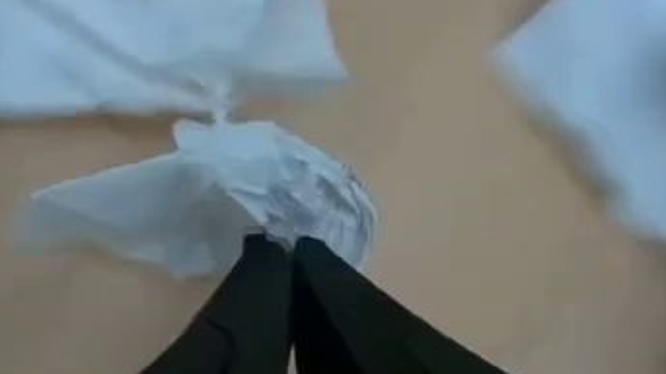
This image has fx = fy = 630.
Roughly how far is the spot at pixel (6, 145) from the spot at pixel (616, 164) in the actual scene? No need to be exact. Roughly 6 inches
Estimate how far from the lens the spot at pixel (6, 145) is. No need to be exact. Roughly 5 inches
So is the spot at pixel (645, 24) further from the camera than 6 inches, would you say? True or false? True
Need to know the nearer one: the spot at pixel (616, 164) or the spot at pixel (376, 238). The spot at pixel (376, 238)
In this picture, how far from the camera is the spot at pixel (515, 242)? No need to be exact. Roughly 6 inches
